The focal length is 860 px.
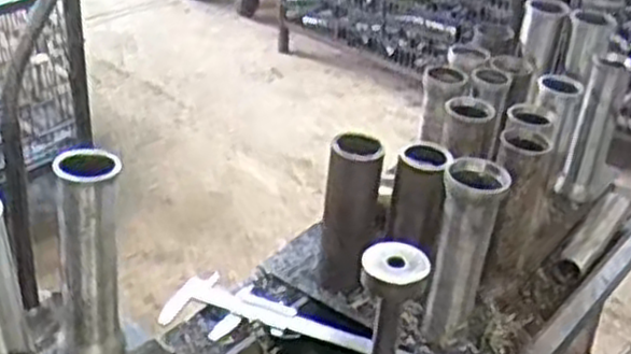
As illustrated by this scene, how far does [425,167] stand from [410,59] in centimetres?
210.9

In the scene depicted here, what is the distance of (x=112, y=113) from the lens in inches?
110.13

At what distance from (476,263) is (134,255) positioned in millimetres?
1576

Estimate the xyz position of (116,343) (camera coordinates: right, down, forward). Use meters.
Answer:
(-0.173, 0.145, 0.754)

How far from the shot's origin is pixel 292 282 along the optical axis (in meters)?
0.901

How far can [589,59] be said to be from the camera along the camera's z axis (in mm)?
1014

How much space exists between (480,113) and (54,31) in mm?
1634

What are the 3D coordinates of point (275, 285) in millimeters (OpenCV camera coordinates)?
(-41, 112, 887)

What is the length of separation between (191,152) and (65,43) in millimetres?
525

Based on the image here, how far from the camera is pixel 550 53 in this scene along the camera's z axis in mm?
1056

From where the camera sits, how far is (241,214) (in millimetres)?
2377

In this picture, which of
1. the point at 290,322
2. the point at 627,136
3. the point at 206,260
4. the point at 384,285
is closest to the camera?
the point at 384,285

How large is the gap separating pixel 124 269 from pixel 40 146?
1.353ft

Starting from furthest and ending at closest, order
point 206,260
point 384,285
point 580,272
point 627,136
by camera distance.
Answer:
point 627,136
point 206,260
point 580,272
point 384,285

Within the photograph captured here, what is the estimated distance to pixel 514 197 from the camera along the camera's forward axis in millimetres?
817

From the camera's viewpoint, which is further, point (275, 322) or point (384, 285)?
point (275, 322)

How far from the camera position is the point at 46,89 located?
7.579ft

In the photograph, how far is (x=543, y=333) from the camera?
2.771 feet

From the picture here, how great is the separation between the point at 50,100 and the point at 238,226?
59.7cm

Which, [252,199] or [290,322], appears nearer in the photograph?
[290,322]

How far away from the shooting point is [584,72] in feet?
3.360

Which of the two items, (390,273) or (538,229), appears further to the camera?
(538,229)

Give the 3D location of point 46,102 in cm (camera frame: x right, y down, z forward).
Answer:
(-70.9, -19.6, 232.1)
